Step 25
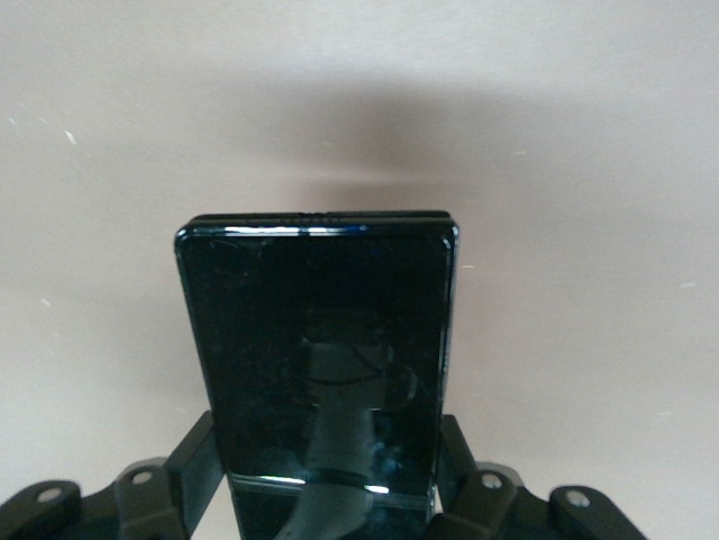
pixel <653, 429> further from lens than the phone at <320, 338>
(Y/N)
Y
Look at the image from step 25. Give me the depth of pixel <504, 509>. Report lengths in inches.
3.9 inches
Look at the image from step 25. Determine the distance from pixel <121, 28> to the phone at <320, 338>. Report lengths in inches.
6.8 inches
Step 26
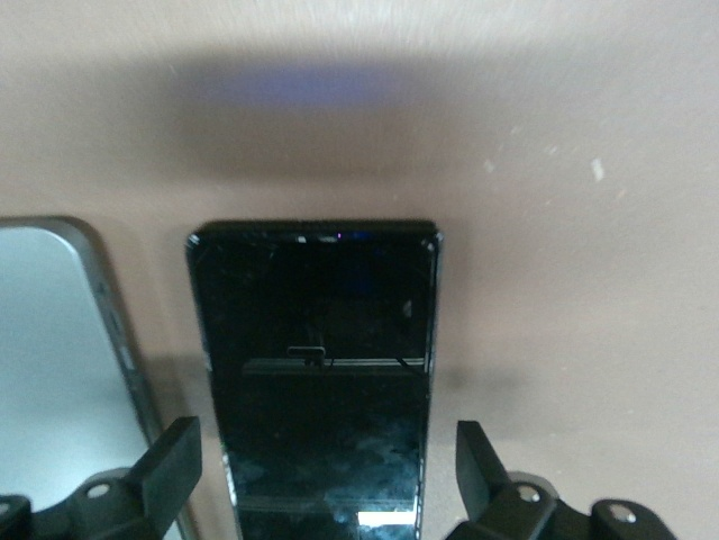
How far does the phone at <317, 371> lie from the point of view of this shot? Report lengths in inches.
5.1 inches
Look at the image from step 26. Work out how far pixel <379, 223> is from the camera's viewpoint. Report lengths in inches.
4.7 inches
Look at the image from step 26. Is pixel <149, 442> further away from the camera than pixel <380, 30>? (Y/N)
Y
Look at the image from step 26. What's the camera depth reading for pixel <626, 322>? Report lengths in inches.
5.3 inches
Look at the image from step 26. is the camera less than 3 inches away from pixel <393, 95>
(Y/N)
N
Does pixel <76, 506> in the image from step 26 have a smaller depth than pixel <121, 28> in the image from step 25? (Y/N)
Y
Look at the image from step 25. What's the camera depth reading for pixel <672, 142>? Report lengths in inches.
7.6 inches
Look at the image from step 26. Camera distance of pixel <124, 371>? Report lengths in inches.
5.4 inches
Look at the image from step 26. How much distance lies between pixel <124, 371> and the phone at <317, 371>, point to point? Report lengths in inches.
2.5 inches
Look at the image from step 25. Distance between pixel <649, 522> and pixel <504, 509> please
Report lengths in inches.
11.2 inches
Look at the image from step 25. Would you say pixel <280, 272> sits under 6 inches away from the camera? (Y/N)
Y
